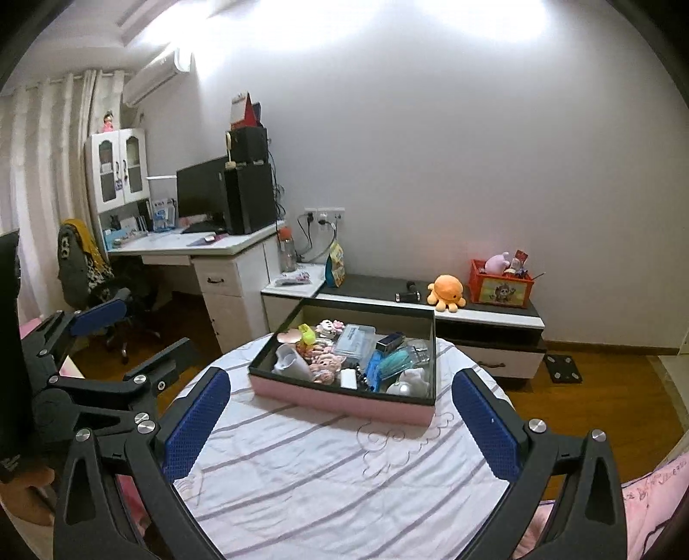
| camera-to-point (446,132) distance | 42.7 inches |
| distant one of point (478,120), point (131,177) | point (131,177) |
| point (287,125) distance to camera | 51.1 inches |
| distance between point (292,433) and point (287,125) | 60.8 inches |
